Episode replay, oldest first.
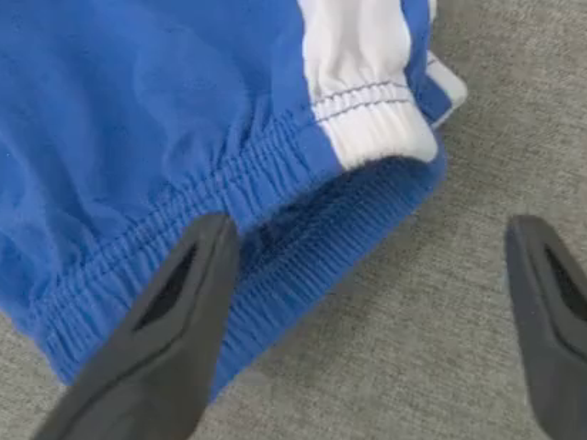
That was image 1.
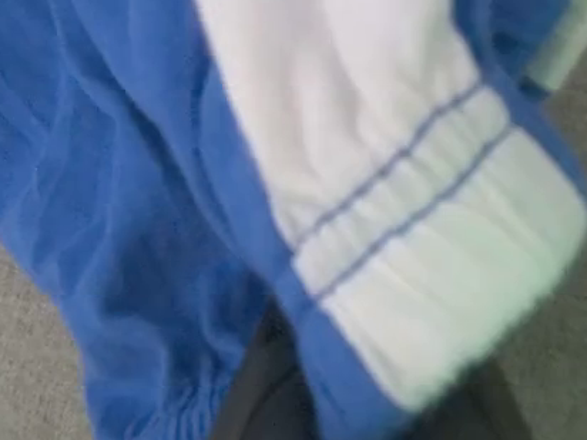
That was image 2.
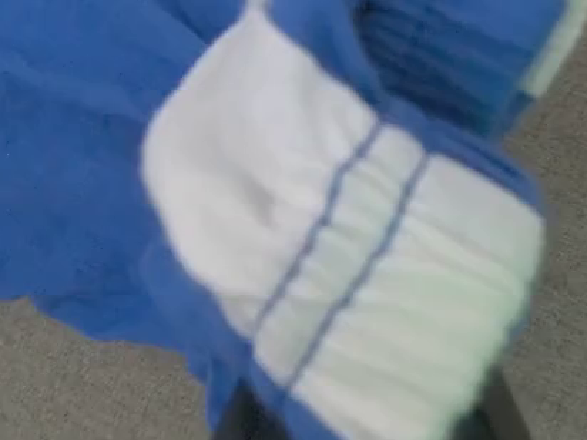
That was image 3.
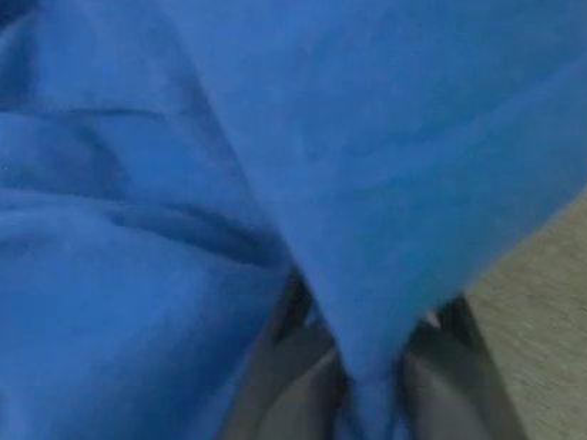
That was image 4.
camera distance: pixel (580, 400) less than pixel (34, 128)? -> No.
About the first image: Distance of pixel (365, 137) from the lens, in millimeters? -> 147 millimeters.
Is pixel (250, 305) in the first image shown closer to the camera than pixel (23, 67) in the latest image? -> No.
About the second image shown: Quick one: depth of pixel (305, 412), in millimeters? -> 76 millimeters.
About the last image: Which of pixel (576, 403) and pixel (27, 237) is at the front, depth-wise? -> Pixel (27, 237).
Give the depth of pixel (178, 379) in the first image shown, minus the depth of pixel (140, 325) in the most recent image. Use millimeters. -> -23 millimeters.
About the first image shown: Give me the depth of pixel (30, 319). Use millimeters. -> 165 millimeters.
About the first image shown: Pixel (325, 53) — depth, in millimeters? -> 153 millimeters.
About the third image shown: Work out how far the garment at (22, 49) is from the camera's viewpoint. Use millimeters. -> 222 millimeters.
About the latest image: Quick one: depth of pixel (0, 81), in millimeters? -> 142 millimeters.
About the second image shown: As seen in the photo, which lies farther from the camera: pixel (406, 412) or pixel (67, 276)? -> Pixel (67, 276).
